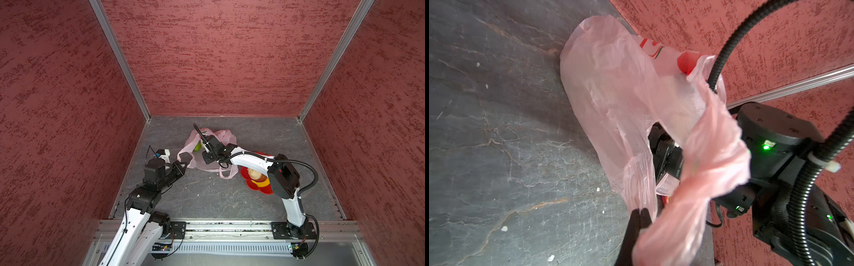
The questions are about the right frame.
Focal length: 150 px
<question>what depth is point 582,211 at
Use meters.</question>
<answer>Close to 0.274m.</answer>
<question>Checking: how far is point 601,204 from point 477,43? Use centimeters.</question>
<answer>Just about 31.1cm.</answer>
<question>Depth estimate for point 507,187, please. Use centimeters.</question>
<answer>The camera is 20.6cm from point 507,187.</answer>
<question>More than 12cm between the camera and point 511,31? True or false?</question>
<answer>true</answer>
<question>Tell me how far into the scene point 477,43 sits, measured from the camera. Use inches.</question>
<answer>I'd estimate 8.3in.</answer>
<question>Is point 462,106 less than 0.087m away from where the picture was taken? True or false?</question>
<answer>false</answer>
